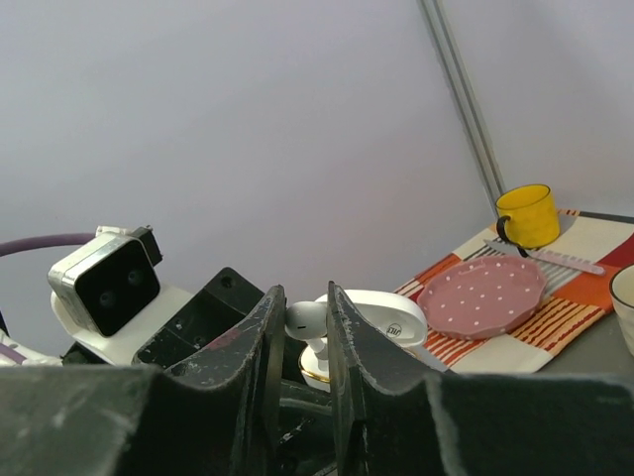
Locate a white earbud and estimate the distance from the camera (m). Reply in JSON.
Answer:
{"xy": [309, 320], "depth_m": 0.149}

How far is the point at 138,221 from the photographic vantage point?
61.0 cm

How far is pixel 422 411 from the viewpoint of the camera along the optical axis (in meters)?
0.039

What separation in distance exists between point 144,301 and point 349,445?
17.5 cm

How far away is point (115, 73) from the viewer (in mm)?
572

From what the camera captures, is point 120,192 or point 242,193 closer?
point 120,192

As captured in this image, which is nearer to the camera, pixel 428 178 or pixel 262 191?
pixel 262 191

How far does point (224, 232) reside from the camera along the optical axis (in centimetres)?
66.2

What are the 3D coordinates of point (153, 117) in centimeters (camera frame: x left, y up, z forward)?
(25.4, 19.2, 59.9)

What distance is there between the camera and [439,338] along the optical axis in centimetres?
58.4

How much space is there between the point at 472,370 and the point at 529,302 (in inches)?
5.33

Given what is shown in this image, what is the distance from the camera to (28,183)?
1.807 ft

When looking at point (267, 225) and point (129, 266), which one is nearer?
point (129, 266)

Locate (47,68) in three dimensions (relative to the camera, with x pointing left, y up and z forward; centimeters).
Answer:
(38.0, 24.2, 54.0)

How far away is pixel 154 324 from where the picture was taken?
0.689 ft

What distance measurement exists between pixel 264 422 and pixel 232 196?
60.6 centimetres

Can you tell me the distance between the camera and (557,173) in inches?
28.61

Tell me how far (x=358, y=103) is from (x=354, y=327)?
685 mm
